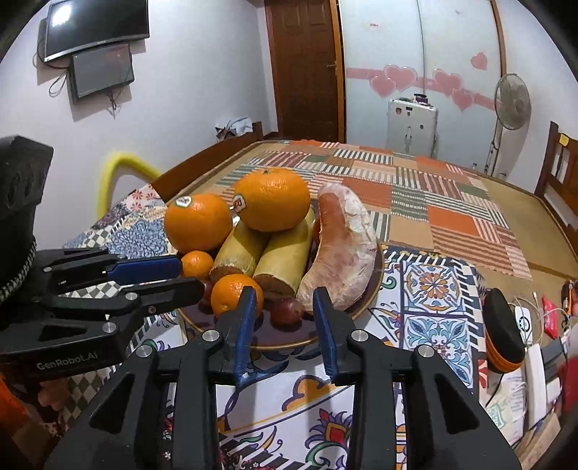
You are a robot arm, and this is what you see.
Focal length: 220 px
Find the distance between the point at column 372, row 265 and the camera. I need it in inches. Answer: Roughly 5.6 in from the viewpoint.
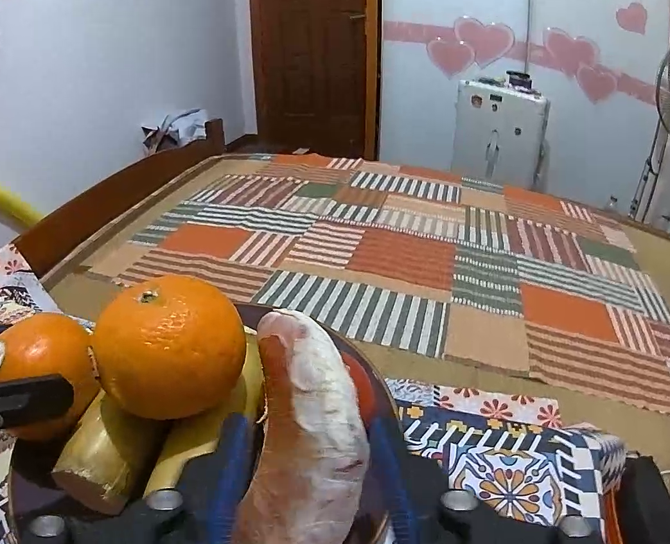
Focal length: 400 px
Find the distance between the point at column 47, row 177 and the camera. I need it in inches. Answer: Roughly 47.4 in from the viewpoint.
